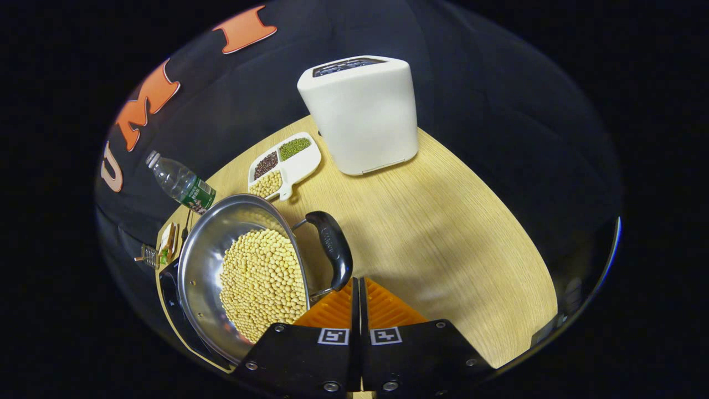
depth of point 502,230 = 14.6 centimeters
more distant of point 239,262 / point 436,305 = point 239,262
nearer of point 406,96 and point 365,284 = point 365,284
Euclidean distance point 365,284 to point 239,262 = 21.4 centimeters
range to point 489,292 = 11.8 centimeters
